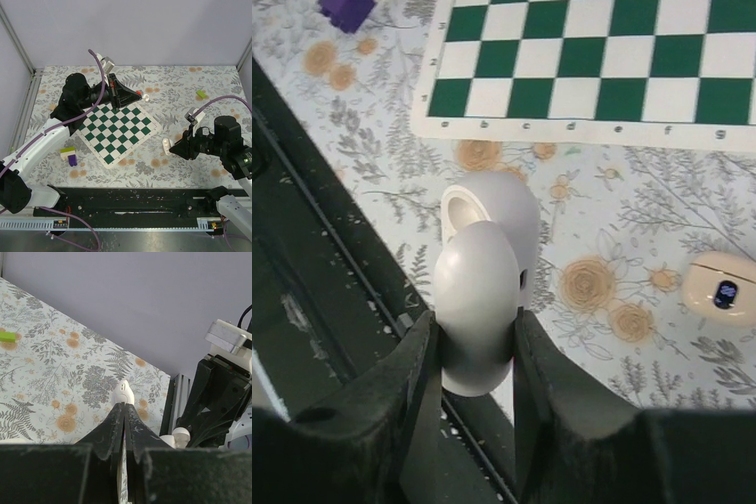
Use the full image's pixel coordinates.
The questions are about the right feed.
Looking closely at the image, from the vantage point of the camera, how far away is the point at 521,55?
42.8 cm

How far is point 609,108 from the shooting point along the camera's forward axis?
39.5 cm

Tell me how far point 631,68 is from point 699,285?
18.4cm

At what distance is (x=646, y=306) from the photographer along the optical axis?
35.7 centimetres

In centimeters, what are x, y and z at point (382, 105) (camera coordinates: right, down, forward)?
(-11.5, -13.8, 46.1)

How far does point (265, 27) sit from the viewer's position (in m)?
0.53

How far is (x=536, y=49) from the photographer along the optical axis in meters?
0.42

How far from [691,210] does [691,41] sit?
0.14 m

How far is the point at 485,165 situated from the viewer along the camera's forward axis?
41.7cm

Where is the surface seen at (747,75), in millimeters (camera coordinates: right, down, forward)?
(178, -129, 371)

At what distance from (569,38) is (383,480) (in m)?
0.42

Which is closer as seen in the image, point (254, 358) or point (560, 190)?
point (560, 190)

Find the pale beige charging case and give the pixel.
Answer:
(729, 287)

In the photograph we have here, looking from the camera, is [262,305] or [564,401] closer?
[564,401]

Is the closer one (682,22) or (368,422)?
(368,422)

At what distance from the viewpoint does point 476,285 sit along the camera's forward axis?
12.0 centimetres

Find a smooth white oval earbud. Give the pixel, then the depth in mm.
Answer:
(481, 266), 120 mm

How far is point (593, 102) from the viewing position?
15.75 inches

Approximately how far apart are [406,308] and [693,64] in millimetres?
298
